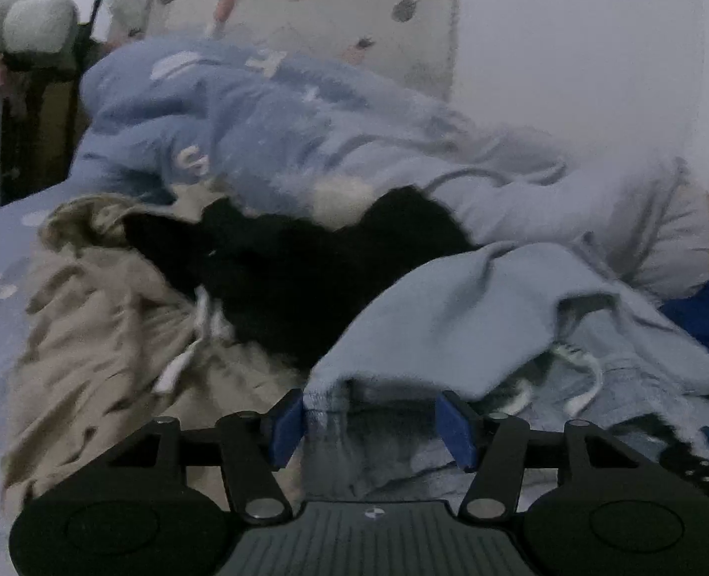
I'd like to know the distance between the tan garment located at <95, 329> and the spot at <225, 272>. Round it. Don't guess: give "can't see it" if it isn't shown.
10 cm
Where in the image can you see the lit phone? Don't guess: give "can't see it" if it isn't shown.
can't see it
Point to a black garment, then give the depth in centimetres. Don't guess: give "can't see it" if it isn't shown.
<290, 270>, 26 cm
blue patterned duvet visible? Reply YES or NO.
YES
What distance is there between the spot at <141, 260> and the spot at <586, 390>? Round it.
36 cm
